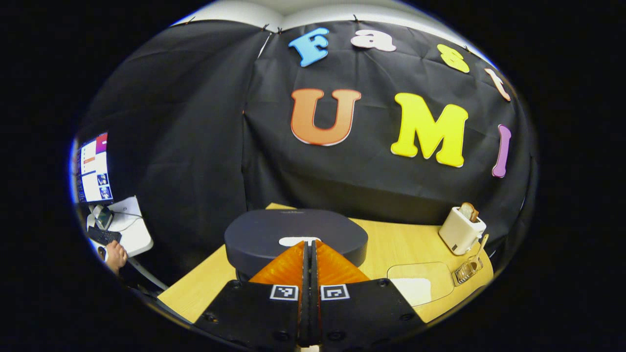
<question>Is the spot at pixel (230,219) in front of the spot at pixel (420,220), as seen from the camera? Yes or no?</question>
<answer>no</answer>
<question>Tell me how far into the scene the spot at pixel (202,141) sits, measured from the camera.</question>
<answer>23.8 in</answer>
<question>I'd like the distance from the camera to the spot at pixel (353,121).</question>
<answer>22.0 in</answer>
